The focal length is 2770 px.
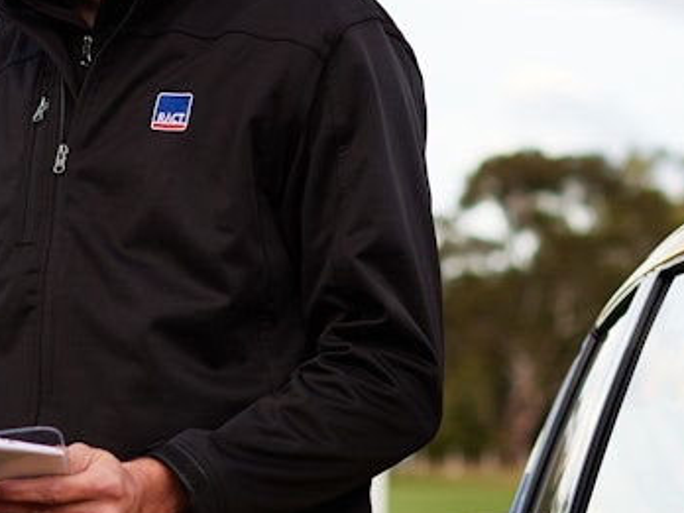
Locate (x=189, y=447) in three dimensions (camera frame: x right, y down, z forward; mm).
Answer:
(-174, 218, 3168)

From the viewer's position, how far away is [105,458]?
311cm

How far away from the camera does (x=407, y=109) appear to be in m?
3.42

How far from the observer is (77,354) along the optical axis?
10.9 feet

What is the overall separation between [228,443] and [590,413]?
79 cm

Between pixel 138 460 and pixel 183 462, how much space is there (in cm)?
5

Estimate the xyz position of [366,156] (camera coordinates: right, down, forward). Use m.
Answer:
(0.03, -0.12, 3.29)

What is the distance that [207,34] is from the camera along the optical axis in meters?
3.40

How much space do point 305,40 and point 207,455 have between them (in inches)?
21.3

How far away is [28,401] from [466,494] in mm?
50427

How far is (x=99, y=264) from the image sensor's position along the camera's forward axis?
131 inches

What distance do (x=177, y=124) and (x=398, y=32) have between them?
12.9 inches

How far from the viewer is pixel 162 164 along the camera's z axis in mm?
3347

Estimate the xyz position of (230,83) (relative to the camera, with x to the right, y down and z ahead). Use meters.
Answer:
(-0.13, -0.21, 3.36)

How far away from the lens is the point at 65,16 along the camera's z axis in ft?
11.5

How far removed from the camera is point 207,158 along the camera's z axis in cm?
334

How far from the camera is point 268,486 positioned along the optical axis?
10.4 ft

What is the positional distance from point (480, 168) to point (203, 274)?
59493 mm
